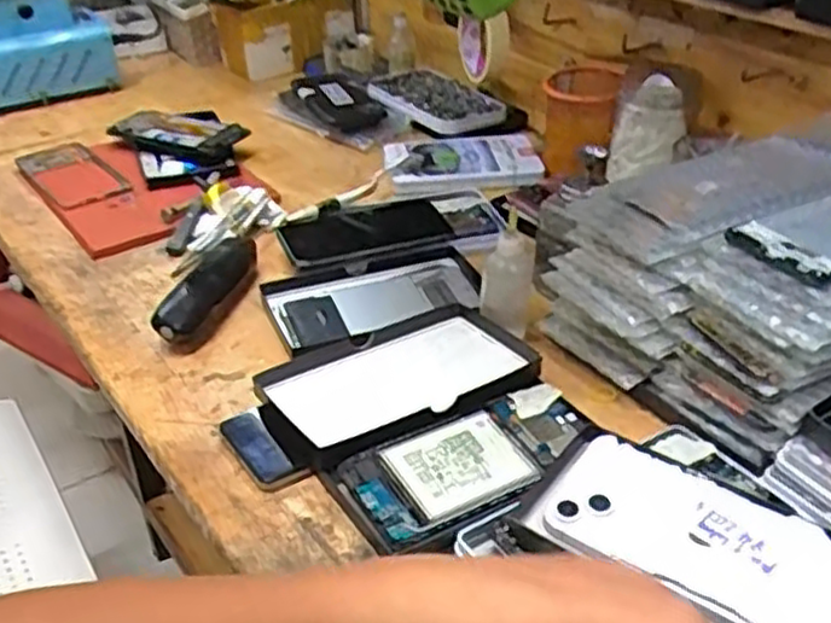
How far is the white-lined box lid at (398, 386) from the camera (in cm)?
60.0
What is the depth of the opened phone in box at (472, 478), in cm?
53.1
